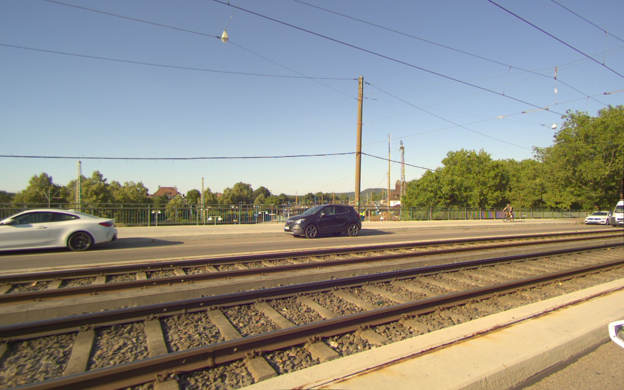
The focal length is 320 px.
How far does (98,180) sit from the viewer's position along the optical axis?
70.6m

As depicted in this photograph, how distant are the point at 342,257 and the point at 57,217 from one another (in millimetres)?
9765

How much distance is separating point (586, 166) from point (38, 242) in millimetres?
59667

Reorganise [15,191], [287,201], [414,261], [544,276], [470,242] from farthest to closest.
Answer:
[15,191] > [287,201] > [470,242] > [414,261] > [544,276]

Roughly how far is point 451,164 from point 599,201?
3183 cm

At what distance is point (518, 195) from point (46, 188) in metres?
96.0

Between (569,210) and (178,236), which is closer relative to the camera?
(178,236)

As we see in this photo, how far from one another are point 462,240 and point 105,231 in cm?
1297

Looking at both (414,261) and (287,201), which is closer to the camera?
(414,261)

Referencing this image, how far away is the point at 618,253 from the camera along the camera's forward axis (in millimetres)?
9601

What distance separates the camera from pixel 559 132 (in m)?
48.9

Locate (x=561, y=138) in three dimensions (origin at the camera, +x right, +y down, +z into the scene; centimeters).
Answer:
(3715, -853, 4802)

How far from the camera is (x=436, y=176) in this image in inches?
1521

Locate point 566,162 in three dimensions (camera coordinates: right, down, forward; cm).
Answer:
(3946, -525, 5009)

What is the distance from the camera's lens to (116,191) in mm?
79692

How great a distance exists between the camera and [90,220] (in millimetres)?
11112

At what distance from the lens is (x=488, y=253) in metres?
8.67

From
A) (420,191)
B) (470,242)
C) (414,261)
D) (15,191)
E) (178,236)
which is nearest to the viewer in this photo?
(414,261)

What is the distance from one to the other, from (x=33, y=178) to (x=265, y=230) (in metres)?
84.5

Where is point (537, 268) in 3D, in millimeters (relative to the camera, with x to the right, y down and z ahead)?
(4926, 1507, 7056)

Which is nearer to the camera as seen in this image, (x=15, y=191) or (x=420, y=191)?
(x=420, y=191)

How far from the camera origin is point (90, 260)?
8.43 metres

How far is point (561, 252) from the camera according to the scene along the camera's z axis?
373 inches
